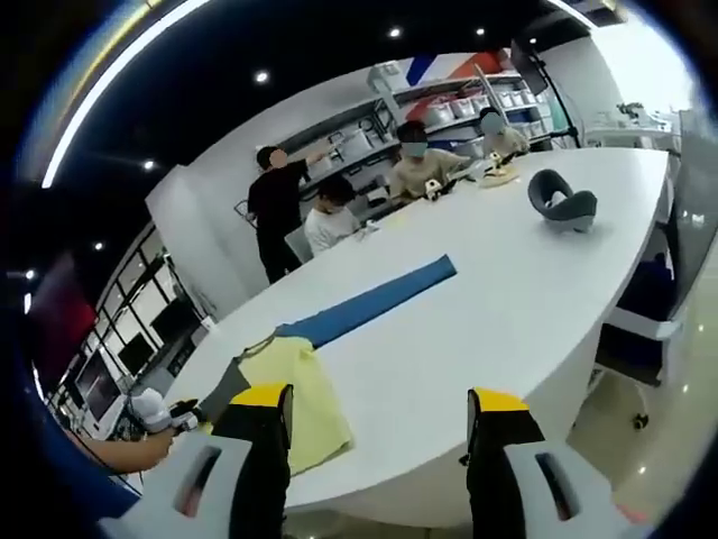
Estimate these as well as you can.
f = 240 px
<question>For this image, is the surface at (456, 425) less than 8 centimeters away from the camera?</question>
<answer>no</answer>
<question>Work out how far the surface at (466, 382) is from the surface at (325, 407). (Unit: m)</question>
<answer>around 0.164 meters</answer>
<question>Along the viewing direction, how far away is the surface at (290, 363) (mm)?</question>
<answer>around 393 millimeters</answer>
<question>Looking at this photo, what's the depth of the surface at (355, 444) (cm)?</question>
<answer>around 17.6 centimeters</answer>
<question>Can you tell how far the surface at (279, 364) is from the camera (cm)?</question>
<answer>around 41.0 centimeters</answer>
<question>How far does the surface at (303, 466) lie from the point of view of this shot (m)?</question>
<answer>around 0.173 meters</answer>
